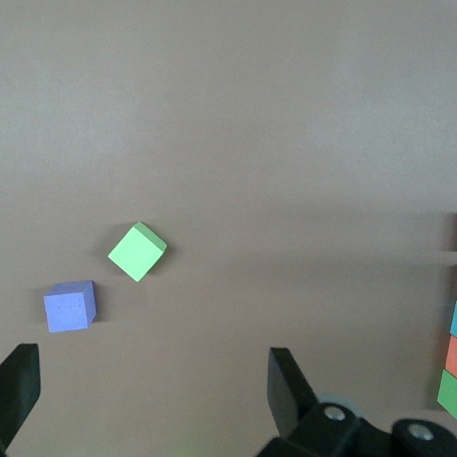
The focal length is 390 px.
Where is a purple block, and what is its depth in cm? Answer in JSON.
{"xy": [69, 301], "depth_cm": 59.3}
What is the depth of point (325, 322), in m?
0.654
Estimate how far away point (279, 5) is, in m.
0.576
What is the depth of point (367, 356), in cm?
66.3
